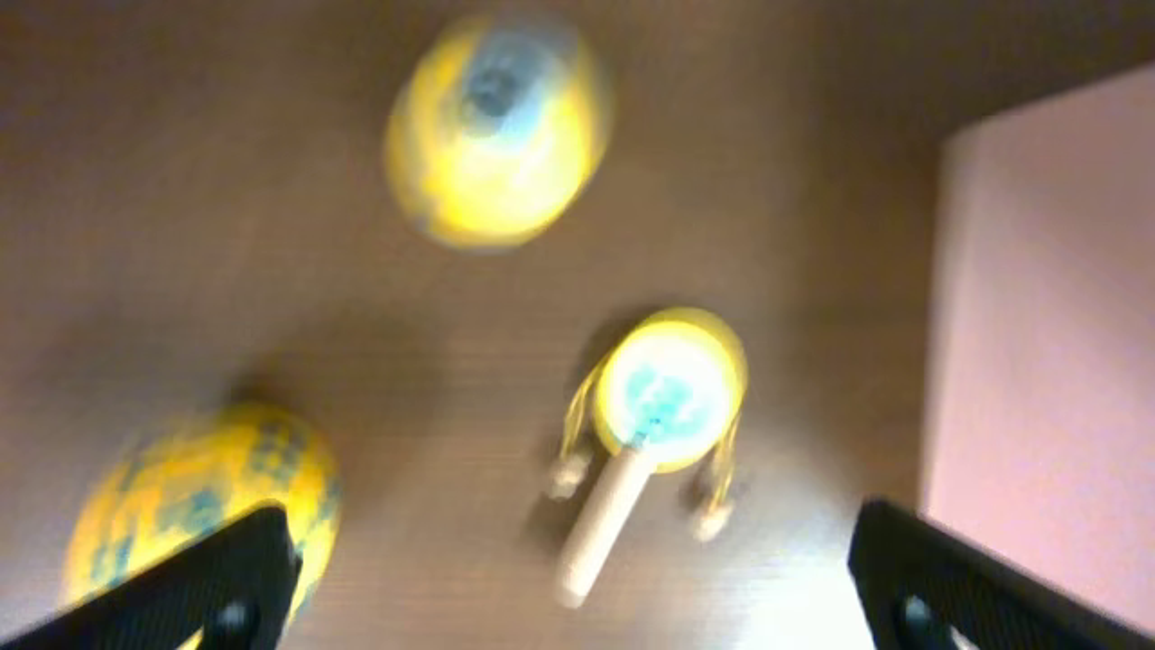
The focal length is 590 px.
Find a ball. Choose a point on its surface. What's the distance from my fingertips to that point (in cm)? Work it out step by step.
Where the fingertips would meet: at (572, 534), depth ≈ 9.5 cm
Ball: at (498, 118), depth ≈ 14.8 cm
Forward = object depth - fingertip depth = 14.8 - 9.5 = 5.3 cm
Right of the fingertips ≈ -1.9 cm
Down from the fingertips ≈ -8.6 cm
Total distance = sqrt(forward^2 + right^2 + down^2) = sqrt(5.3^2 + (-1.9)^2 + (-8.6)^2) = 10.3 cm
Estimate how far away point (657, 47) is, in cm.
20.8
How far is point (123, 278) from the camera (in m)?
0.194
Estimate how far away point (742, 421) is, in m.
0.224
